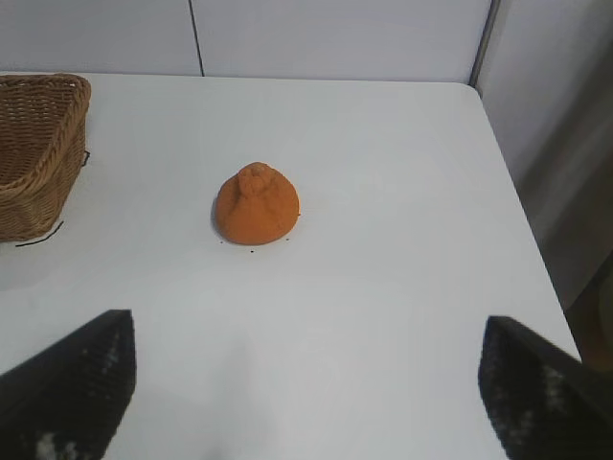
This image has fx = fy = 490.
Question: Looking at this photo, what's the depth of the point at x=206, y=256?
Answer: 18.4 inches

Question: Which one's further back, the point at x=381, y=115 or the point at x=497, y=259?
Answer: the point at x=381, y=115

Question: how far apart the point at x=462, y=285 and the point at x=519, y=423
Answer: 13.6 inches

